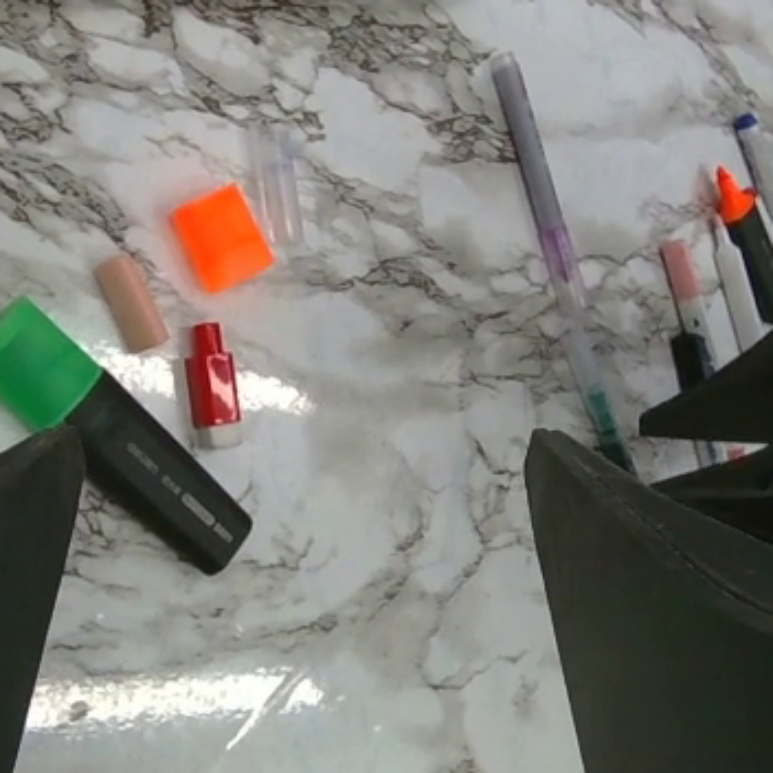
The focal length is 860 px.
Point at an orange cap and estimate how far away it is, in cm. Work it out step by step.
Pixel: (218, 233)
Edges: (200, 197), (242, 280)
Span in the image = sqrt((242 - 200)^2 + (280 - 197)^2) = 93 px
True span: about 3.0 cm
Depth = focal length * true span / span in the image = 860 * 3.0 / 93 = 27.7 cm
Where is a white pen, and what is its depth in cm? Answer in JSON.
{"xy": [760, 157], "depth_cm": 49.8}
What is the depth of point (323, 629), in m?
0.31
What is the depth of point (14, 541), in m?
0.12
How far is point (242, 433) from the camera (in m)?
0.30
